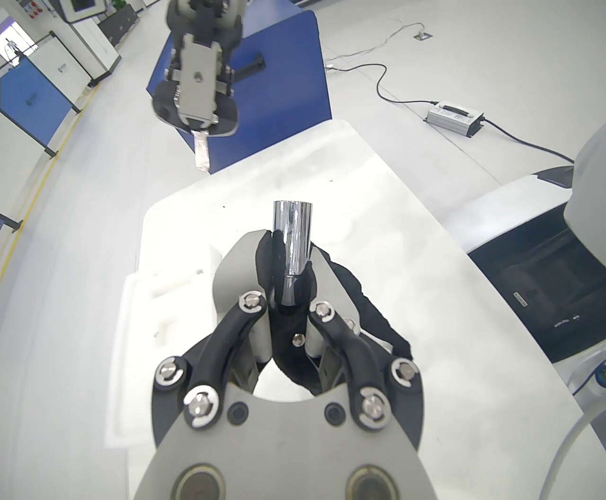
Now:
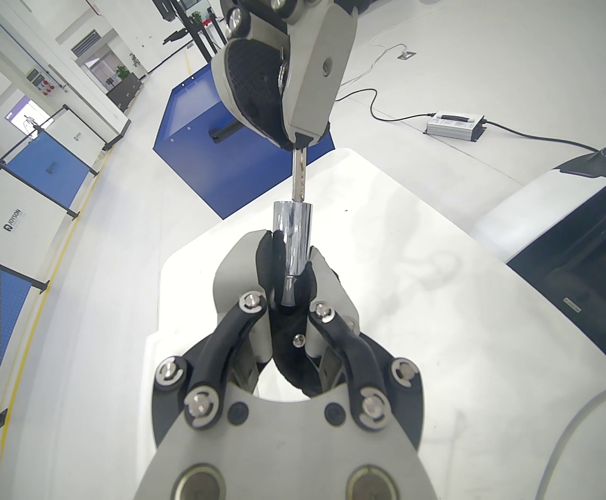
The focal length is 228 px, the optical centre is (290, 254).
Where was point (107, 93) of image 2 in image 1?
[98, 24]
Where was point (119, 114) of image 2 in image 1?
[109, 49]
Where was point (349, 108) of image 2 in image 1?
[356, 81]
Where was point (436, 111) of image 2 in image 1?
[439, 100]
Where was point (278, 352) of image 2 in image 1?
on the gripper
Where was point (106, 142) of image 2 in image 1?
[92, 78]
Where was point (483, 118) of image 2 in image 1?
[482, 115]
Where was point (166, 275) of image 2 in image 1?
[150, 222]
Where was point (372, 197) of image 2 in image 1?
[358, 171]
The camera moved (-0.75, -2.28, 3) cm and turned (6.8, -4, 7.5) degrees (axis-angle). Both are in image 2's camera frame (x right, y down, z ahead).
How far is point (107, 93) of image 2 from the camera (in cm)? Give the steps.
Match in image 1: (98, 24)
Lens distortion: too large to triangulate
Estimated depth ≈ 524.7 cm
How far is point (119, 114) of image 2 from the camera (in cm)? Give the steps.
Match in image 1: (109, 49)
Lens distortion: too large to triangulate
Estimated depth ≈ 505.8 cm
